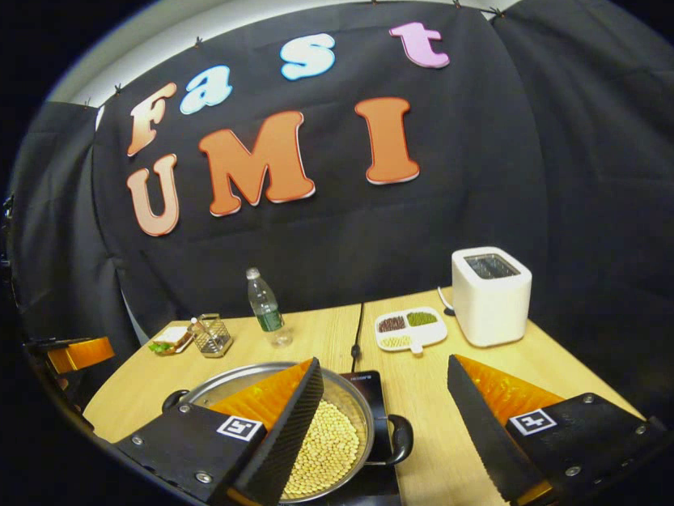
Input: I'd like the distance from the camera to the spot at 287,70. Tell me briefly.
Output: Roughly 669 millimetres.
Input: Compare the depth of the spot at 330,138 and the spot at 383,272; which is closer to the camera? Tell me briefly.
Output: The spot at 330,138, by the look of it.
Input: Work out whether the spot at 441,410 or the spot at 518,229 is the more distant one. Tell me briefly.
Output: The farther one is the spot at 518,229.
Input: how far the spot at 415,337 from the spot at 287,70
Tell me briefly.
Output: About 1001 millimetres apart.
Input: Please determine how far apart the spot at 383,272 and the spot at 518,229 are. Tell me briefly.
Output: Straight line: 537 millimetres.
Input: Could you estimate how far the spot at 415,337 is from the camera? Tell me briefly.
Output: 517 millimetres, roughly.
